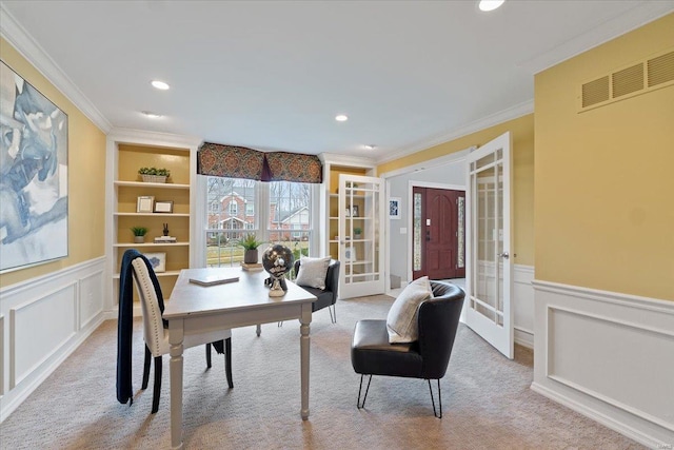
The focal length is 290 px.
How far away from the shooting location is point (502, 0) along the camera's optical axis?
1.55 metres

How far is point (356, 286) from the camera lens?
493 centimetres

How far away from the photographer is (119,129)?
368 centimetres

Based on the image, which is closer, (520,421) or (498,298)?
(520,421)

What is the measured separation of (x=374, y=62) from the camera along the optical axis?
2172 millimetres

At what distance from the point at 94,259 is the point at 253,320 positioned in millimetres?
2744

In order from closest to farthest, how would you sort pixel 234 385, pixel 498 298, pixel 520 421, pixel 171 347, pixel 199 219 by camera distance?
pixel 171 347 → pixel 520 421 → pixel 234 385 → pixel 498 298 → pixel 199 219

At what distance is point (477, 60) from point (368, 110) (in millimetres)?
1153

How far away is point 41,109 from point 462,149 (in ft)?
13.2

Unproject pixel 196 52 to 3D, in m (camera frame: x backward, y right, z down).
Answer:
(-2.05, -0.98, -1.20)

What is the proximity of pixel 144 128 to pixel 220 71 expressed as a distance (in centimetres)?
205

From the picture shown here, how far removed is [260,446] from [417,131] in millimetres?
3544

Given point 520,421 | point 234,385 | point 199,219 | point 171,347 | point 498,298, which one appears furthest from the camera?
point 199,219

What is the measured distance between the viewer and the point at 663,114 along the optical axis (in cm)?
160

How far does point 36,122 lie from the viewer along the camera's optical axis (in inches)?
83.0

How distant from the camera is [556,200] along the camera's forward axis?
2.07 metres

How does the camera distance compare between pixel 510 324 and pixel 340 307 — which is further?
pixel 340 307

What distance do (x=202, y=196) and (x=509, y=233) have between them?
3944 mm

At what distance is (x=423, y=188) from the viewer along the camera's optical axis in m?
6.37

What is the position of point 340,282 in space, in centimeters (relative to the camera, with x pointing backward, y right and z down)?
(-480, 6, 95)

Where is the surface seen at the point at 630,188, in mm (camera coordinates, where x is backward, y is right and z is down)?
(-1717, 1711, -215)

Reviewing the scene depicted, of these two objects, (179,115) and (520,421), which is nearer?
(520,421)

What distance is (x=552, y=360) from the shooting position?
2.08m
